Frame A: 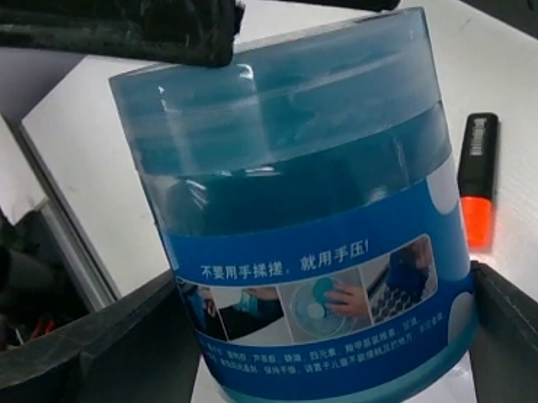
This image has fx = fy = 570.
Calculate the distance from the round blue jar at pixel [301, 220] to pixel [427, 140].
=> Around 3.1cm, point to point.
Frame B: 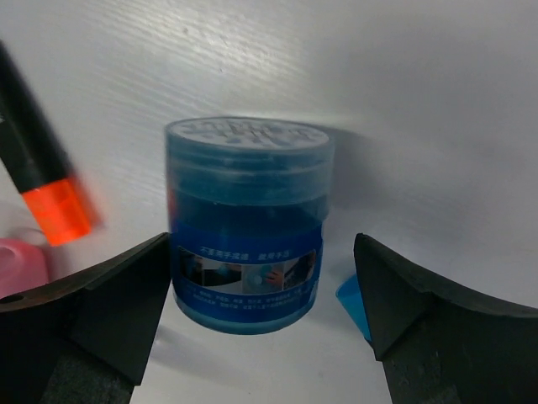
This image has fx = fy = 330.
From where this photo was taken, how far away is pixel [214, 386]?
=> The depth is 22.4cm.
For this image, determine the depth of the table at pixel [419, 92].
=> It's about 14.4cm away.
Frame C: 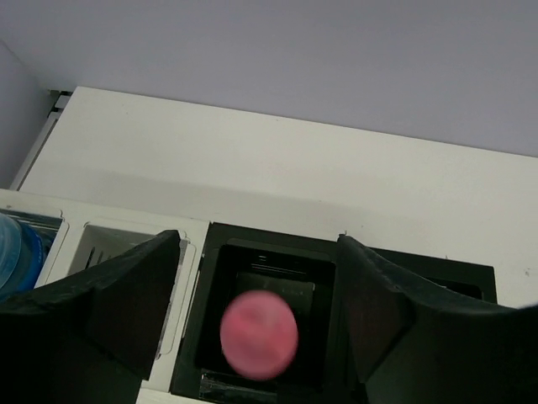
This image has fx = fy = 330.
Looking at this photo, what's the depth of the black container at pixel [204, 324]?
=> I'd estimate 20.3cm.
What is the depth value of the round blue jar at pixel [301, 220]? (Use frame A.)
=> That's 9.9cm.
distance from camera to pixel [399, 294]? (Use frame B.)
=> Maybe 9.4cm.
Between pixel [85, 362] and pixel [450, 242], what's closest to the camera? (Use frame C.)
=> That would be pixel [85, 362].
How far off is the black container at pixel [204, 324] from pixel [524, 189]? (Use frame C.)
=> I'd say 38.6cm.
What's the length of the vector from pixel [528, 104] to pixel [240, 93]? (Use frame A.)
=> Straight line: 37.5cm.
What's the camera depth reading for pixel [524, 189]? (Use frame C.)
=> Estimated at 37.5cm.
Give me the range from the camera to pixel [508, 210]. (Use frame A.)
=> It's 38.3cm away.
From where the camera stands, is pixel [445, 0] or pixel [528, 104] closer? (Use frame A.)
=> Pixel [528, 104] is closer.
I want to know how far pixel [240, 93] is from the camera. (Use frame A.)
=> I'd estimate 9.5cm.
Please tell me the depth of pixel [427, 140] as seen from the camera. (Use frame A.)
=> It's about 10.8cm away.
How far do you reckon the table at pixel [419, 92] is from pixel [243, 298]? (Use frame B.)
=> Just about 11.4cm.
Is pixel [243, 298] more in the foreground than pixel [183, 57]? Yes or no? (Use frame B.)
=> yes
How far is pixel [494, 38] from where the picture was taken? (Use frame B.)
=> I'd estimate 13.4cm.
